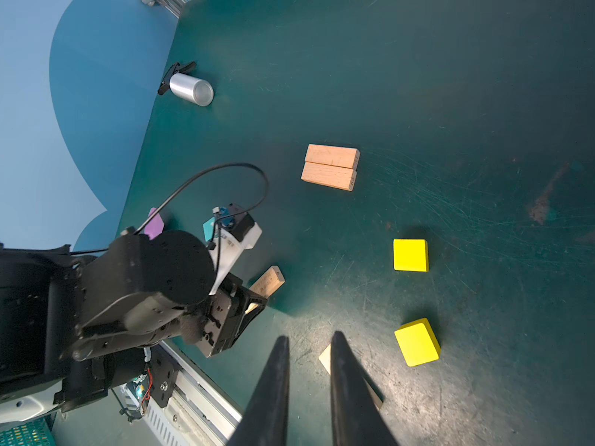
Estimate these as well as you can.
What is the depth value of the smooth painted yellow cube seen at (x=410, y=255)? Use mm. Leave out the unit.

253

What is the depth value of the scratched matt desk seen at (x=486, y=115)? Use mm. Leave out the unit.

256

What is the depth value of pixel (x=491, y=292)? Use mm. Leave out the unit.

239

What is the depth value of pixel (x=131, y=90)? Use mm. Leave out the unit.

627

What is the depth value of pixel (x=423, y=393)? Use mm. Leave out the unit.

260

